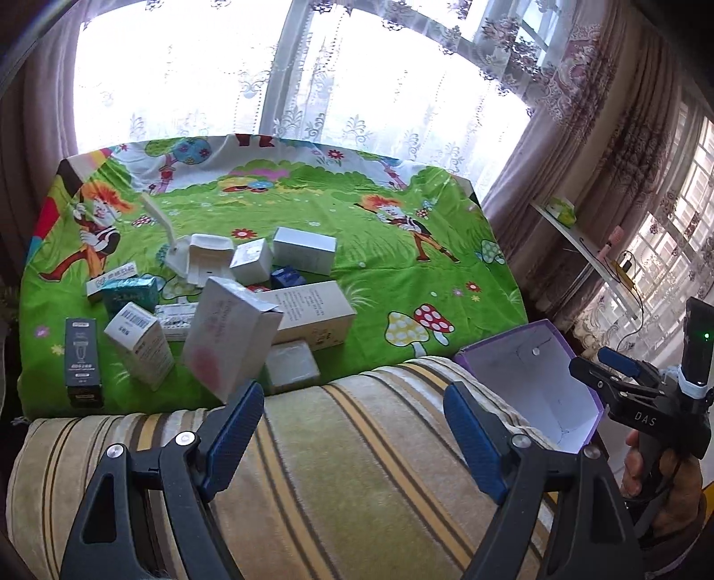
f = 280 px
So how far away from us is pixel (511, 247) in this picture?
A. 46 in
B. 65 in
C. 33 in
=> A
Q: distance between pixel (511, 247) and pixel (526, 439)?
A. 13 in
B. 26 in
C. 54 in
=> C
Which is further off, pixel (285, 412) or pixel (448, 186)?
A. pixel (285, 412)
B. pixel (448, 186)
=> B
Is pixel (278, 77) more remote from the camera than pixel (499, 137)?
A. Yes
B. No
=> B
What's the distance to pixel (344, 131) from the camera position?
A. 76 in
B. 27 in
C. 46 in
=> B
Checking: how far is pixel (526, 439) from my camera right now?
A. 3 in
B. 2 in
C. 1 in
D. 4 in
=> A
